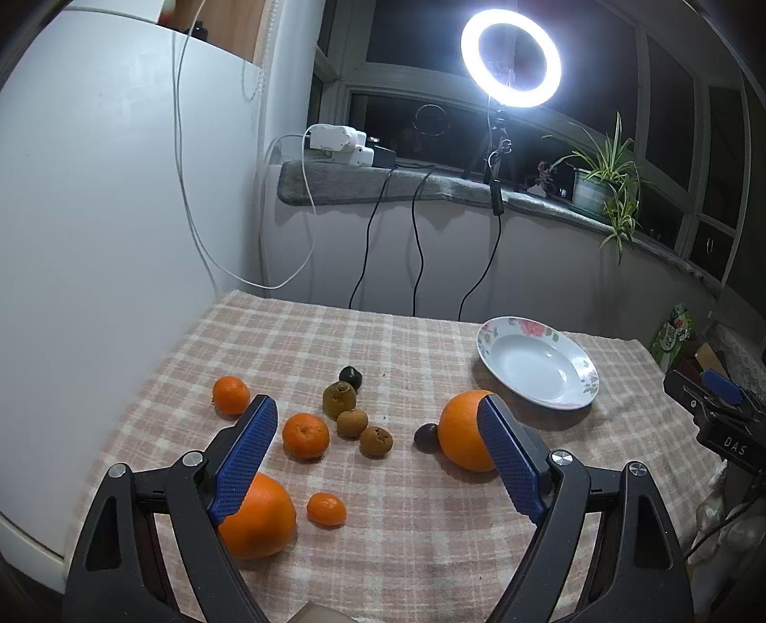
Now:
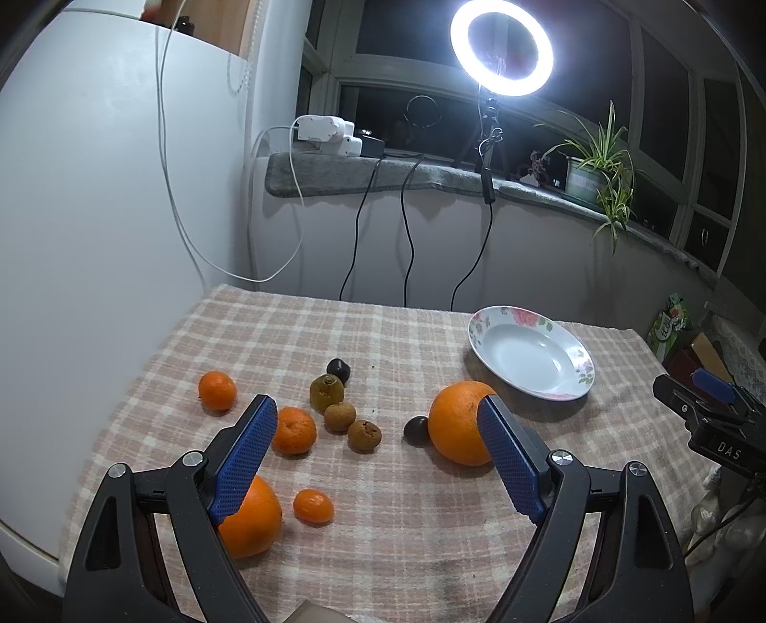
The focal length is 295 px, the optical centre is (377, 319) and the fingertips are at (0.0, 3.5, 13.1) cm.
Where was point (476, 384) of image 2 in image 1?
[485, 393]
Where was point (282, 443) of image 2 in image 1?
[296, 447]
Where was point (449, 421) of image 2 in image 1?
[458, 428]
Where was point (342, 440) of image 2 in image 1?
[353, 445]
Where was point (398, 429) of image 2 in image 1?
[408, 435]
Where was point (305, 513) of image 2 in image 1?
[318, 515]
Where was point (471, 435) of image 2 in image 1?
[477, 440]
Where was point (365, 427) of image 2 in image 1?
[377, 433]
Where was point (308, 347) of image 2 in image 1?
[321, 354]
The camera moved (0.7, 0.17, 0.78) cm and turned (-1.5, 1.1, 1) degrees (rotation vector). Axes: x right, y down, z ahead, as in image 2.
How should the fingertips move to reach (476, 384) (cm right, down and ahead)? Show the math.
Match in image 1: (485, 393)
Lens distortion: small
Corrected for the turn = (485, 393) rotated by (1.5, -1.1, -1) degrees = (479, 383)
Disparity in x = 479 - 476 = 3 px, too small to triangulate
Estimated depth ≈ 23.0 cm
Right of the camera ≈ 8.2 cm
Down from the camera ≈ 5.4 cm
Offset = (right, down, depth) - fingertips = (8.2, 5.4, 23.0) - (0.0, 3.5, 13.1) = (8.2, 1.9, 9.9) cm
Between the fingers? no
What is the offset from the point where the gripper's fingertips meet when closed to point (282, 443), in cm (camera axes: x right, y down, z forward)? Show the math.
Match in image 1: (296, 447)
Lens distortion: too large to triangulate
Estimated depth ≈ 20.3 cm
Right of the camera ≈ -7.2 cm
Down from the camera ≈ 9.5 cm
Offset = (right, down, depth) - fingertips = (-7.2, 9.5, 20.3) - (0.0, 3.5, 13.1) = (-7.2, 6.0, 7.2) cm
Between the fingers? no
